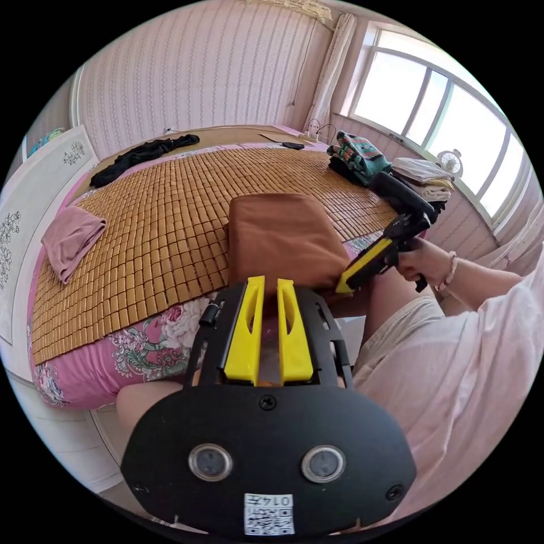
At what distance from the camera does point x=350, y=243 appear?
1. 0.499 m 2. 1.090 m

1

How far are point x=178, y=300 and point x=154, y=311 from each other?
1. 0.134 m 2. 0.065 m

2

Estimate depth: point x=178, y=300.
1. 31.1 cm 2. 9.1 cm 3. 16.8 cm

1

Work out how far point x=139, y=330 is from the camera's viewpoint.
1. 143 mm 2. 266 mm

2

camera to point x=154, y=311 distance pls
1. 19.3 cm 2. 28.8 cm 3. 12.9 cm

2

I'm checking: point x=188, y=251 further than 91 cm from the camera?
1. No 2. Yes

1

